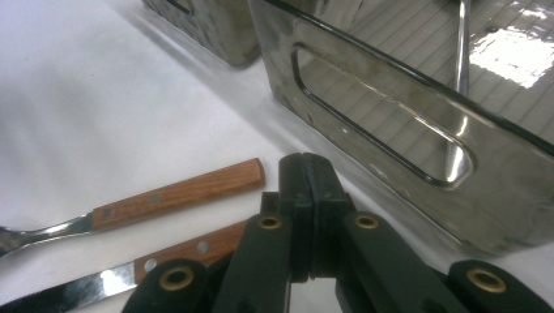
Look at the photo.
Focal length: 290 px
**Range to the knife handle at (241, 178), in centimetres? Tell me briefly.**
The camera is separated from the knife handle at (241, 178) by 15 cm.

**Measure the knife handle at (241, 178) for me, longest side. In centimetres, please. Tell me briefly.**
In real life, the knife handle at (241, 178) is about 10 cm long.

